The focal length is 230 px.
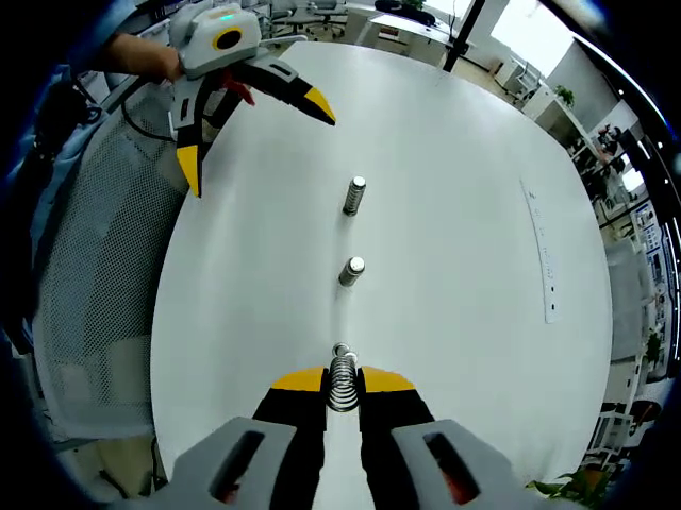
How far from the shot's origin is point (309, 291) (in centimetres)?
22.3

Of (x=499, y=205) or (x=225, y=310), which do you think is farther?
(x=499, y=205)

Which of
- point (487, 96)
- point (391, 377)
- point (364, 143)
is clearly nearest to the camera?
point (391, 377)

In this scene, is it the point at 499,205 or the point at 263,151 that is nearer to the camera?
the point at 263,151

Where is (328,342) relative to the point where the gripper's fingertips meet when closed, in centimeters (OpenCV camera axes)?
(-2.0, 1.7, 8.6)

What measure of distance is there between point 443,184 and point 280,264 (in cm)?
24.8

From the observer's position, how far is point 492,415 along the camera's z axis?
20.4cm

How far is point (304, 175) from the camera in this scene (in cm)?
26.1

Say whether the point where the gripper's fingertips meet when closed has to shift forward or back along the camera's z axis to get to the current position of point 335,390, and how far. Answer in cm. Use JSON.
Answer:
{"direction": "back", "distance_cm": 3.0}

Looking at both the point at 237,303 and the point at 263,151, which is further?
the point at 263,151

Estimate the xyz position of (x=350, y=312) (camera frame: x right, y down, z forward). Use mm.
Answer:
(6, 50, 223)

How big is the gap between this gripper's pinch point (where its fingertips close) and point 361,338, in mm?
94

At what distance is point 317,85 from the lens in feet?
1.076

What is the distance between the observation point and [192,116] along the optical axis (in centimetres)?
13.2

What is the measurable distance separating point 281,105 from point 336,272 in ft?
0.978

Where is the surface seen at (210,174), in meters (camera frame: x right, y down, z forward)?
(-0.179, -0.119, 0.245)

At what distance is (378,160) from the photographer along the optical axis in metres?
0.284

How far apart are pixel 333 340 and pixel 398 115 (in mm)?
372

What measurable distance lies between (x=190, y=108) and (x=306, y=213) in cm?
17.2

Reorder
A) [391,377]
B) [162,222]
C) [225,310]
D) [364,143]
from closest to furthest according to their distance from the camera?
[391,377], [225,310], [162,222], [364,143]

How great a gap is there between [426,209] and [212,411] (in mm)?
352

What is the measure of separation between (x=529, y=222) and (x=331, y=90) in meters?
0.441

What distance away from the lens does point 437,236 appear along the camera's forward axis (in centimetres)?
26.3

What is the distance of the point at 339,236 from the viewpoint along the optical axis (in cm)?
24.5

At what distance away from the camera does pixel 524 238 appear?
0.959ft

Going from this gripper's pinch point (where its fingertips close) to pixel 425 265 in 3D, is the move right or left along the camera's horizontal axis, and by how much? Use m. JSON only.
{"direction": "right", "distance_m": 0.090}

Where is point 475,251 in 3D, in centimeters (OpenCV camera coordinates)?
(17.6, -1.6, 26.6)
